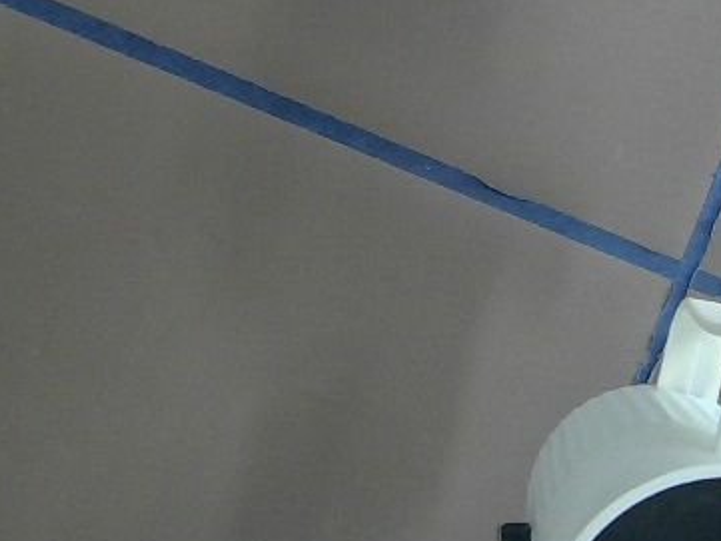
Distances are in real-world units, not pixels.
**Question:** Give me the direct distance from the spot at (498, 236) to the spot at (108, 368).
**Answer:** approx. 18.0 centimeters

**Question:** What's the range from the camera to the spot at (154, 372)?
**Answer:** approx. 42.1 centimeters

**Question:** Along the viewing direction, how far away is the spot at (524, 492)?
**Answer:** approx. 44.1 centimeters

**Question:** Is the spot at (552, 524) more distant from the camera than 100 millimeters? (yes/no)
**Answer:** yes

